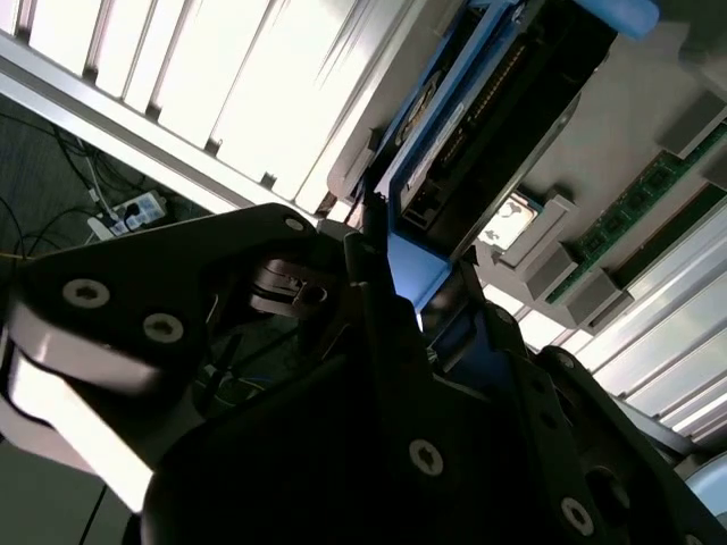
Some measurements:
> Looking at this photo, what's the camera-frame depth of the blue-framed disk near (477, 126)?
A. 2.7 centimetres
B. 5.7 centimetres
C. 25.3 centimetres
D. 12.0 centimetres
D
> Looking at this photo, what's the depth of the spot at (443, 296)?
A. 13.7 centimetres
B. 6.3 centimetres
A
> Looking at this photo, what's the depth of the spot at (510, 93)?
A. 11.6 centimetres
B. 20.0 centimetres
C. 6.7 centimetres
A
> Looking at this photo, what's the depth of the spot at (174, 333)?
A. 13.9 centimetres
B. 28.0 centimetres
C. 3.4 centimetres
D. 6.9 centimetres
D
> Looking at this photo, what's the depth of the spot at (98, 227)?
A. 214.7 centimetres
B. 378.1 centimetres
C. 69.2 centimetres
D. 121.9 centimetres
D
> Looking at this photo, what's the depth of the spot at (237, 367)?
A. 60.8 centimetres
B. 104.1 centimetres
B
